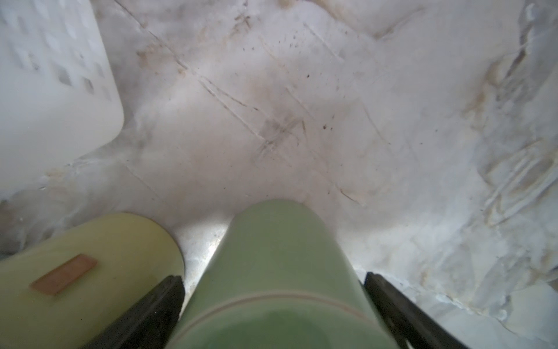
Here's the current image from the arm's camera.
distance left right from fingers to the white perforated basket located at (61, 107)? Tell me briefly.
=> Estimate: 7.7 cm left.
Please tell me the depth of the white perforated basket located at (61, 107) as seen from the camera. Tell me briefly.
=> Depth: 7.0 cm.
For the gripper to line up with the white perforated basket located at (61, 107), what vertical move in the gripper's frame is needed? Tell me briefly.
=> A correction of 7.6 cm up.
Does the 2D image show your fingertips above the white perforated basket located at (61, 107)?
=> No.
